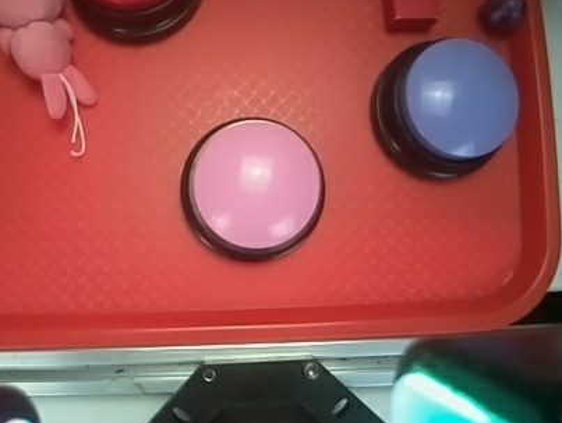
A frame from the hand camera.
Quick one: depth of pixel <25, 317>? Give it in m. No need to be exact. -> 0.26 m
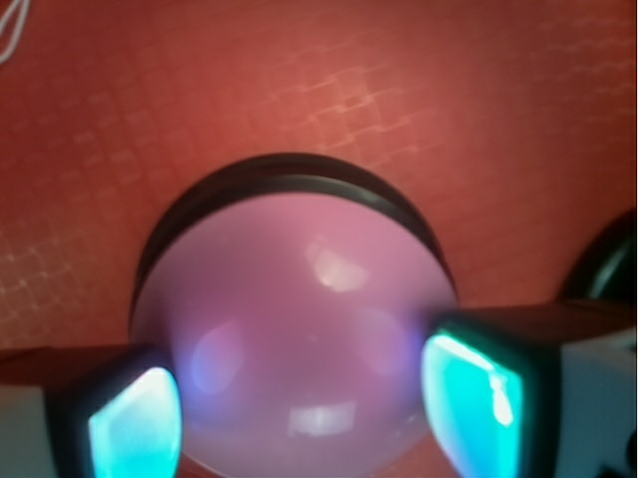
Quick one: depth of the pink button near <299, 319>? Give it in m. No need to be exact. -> 0.06 m
